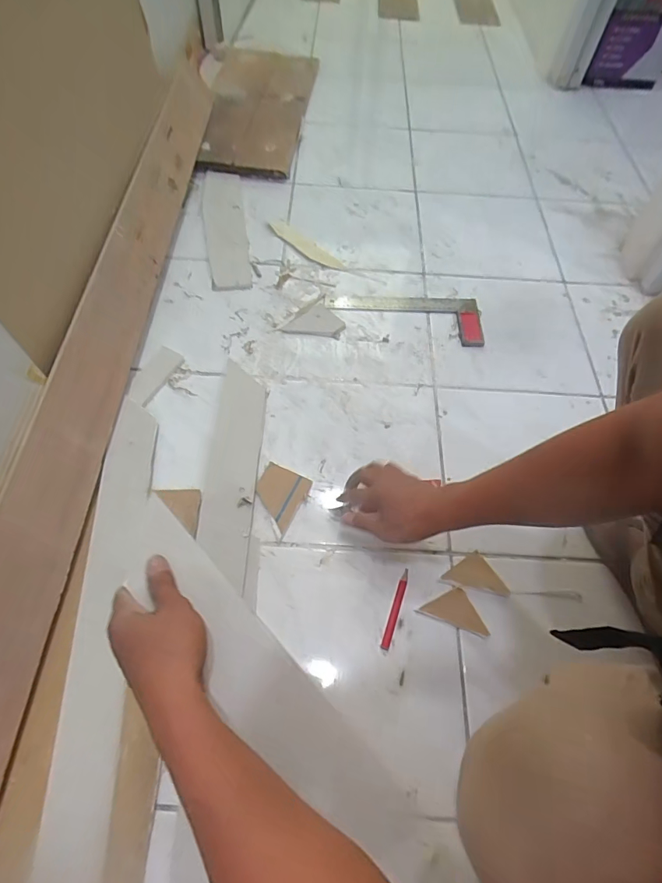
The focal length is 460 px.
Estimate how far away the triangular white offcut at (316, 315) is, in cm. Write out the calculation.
Edges: (283, 332), (320, 297)
Physical size across the line of sight ~ 9.5 cm
Size in pixels = sqrt((320 - 283)**2 + (332 - 297)**2) = 51 px
Distance from the camera = focal length * physical size / size in pixels = 460 * 9.5 / 51 = 85.7 cm
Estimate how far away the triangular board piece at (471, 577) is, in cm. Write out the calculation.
Edges: (441, 577), (510, 593)
Physical size across the line of sight ~ 9.7 cm
Size in pixels = sqrt((510 - 441)**2 + (593 - 577)**2) = 71 px
Distance from the camera = focal length * physical size / size in pixels = 460 * 9.7 / 71 = 62.8 cm
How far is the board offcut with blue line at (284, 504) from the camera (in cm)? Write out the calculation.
Edges: (311, 481), (280, 535)
Physical size across the line of sight ~ 9.3 cm
Size in pixels = sqrt((311 - 280)**2 + (535 - 481)**2) = 62 px
Distance from the camera = focal length * physical size / size in pixels = 460 * 9.3 / 62 = 69.0 cm
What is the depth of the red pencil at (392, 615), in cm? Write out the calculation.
Edges: (406, 569), (384, 650)
Physical size across the line of sight ~ 11.2 cm
Size in pixels = sqrt((406 - 384)**2 + (650 - 569)**2) = 84 px
Distance from the camera = focal length * physical size / size in pixels = 460 * 11.2 / 84 = 61.3 cm
